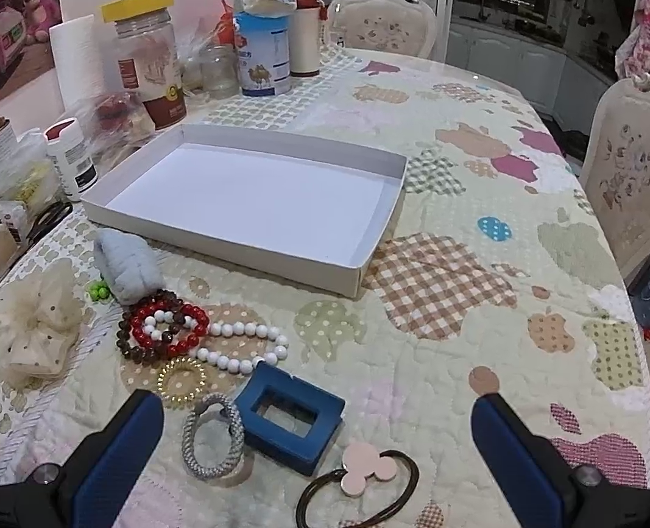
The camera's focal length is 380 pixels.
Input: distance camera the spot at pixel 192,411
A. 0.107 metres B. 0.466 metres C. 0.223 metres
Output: C.
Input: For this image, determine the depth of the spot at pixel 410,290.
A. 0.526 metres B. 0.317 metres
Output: B.
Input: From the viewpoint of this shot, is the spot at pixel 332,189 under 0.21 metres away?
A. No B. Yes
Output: A.
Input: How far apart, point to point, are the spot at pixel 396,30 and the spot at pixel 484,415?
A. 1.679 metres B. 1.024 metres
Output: A.
